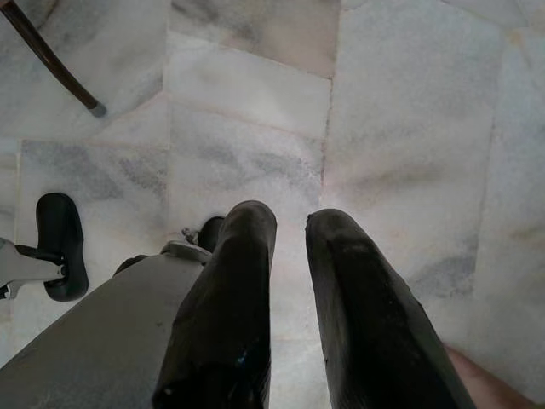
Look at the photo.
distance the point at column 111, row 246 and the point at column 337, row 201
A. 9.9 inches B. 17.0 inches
B
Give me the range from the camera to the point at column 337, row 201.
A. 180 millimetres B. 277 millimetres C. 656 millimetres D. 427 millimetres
C
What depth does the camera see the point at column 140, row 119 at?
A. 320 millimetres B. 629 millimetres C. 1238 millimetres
B
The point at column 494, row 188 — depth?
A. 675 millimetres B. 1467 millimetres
A
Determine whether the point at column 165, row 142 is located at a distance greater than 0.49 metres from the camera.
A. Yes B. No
A
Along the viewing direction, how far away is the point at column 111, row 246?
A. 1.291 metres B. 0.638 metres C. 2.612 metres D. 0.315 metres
B
